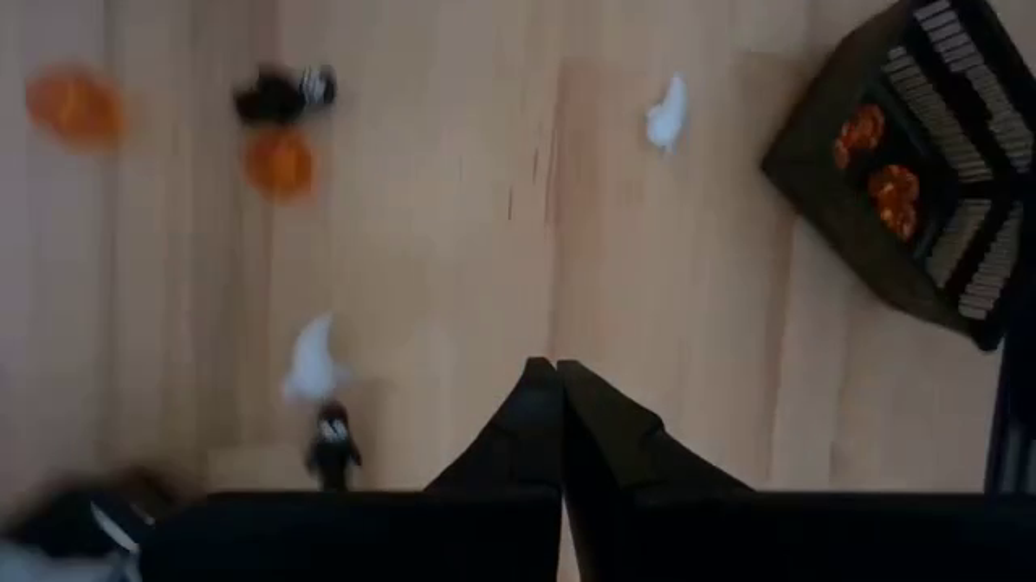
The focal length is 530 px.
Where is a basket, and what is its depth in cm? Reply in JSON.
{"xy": [929, 65], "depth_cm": 26.0}
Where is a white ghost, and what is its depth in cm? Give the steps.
Pixel: (314, 377)
Edge pixels: (301, 334), (323, 400)
Size in pixels = √((323 − 301)² + (400 − 334)²) = 70 px
True size ≈ 2.7 cm
Distance from the camera = focal length × true size / size in pixels = 530 × 2.7 / 70 = 20.4 cm
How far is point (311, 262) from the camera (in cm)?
19.9
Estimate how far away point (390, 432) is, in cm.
21.5
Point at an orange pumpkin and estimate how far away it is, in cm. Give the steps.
Pixel: (73, 104)
Edge pixels: (74, 65), (74, 146)
Size in pixels = 146 − 65 = 81 px
True size ≈ 2.6 cm
Distance from the camera = focal length × true size / size in pixels = 530 × 2.6 / 81 = 17.0 cm
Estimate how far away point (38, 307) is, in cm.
17.1
